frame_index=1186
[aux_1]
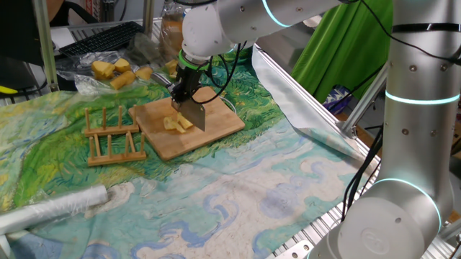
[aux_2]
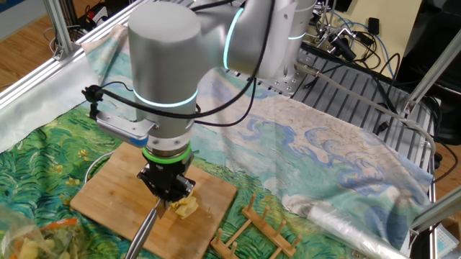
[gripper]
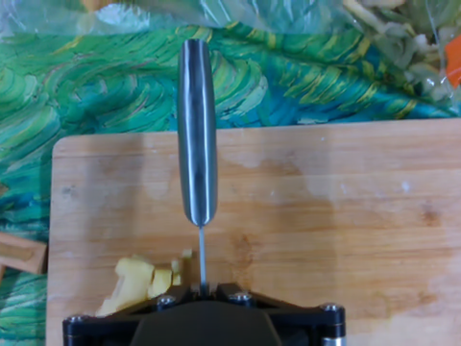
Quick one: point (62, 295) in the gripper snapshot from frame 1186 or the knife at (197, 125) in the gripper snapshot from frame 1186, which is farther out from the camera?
Point (62, 295) in the gripper snapshot from frame 1186.
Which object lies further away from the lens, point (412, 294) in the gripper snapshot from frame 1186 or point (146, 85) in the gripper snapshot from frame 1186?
Point (146, 85) in the gripper snapshot from frame 1186.
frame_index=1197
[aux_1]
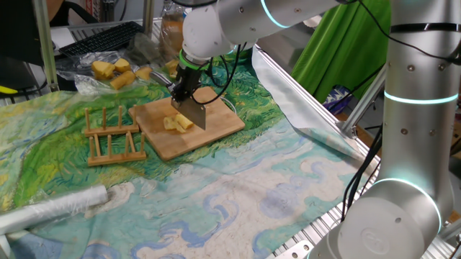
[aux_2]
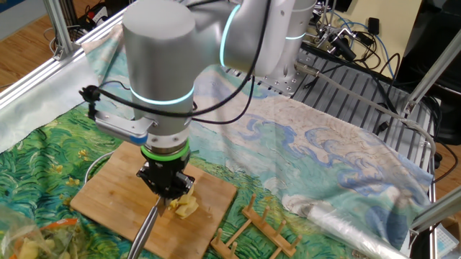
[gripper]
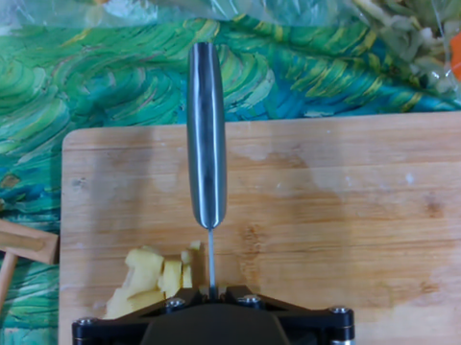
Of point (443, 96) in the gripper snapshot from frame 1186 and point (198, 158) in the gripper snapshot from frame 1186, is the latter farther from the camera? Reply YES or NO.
NO.
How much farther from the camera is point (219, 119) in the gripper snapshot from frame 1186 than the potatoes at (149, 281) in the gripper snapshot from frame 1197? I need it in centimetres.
4.7cm.
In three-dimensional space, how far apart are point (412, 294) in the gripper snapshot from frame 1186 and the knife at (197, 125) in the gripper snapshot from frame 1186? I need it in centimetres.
19.9cm.
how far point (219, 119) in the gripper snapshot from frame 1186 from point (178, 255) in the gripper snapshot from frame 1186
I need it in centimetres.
10.8cm.
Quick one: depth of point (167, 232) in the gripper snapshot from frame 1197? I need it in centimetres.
30.2cm.
